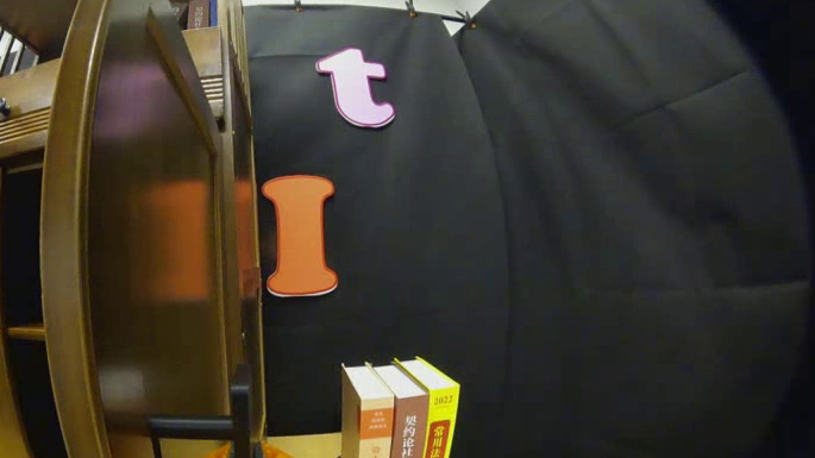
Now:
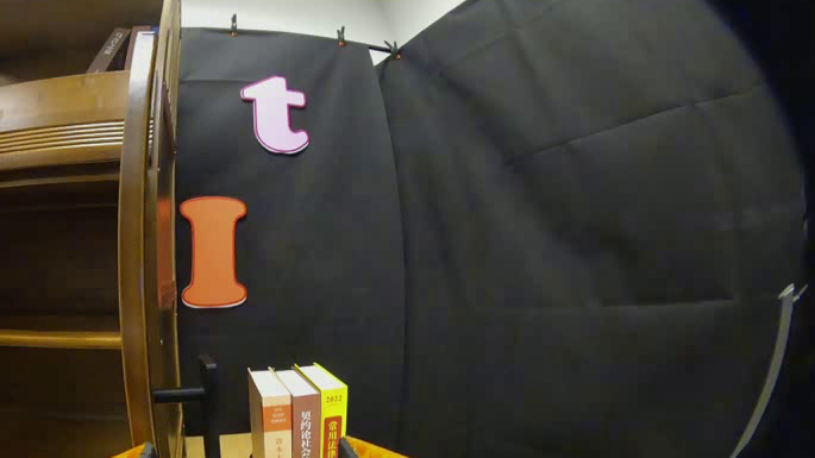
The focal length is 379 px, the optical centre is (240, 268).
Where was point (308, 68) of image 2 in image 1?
[383, 39]
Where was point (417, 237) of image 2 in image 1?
[517, 215]
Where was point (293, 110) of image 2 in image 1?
[374, 82]
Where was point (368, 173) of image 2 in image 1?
[461, 146]
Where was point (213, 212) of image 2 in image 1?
[298, 192]
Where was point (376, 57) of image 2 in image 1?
[451, 27]
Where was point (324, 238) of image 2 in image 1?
[420, 218]
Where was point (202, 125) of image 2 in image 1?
[279, 101]
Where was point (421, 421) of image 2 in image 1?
[520, 421]
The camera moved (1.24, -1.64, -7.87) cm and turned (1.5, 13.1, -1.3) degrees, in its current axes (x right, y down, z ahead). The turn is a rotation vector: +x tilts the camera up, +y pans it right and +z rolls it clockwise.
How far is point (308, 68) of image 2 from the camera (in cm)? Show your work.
In image 1: (383, 39)
Lens distortion: too large to triangulate
Estimated depth ≈ 109.8 cm
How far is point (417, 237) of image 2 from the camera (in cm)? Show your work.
In image 1: (517, 215)
Lens distortion: too large to triangulate
Estimated depth ≈ 102.7 cm
